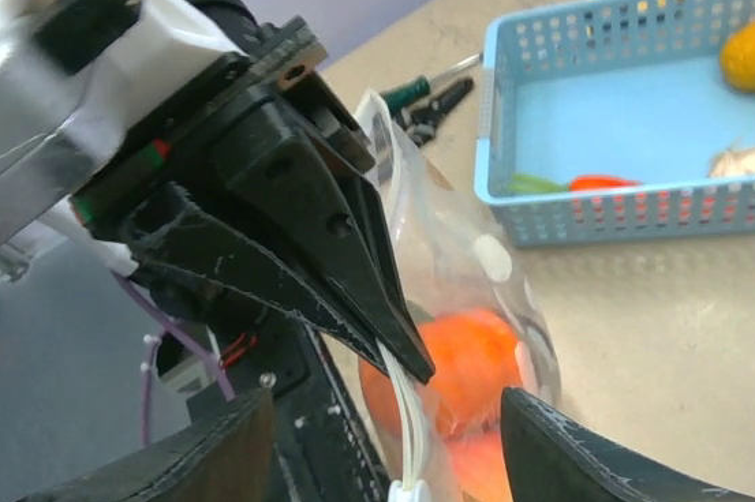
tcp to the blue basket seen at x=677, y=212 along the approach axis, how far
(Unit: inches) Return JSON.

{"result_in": 9.9}

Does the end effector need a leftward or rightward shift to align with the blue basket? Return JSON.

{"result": "right"}

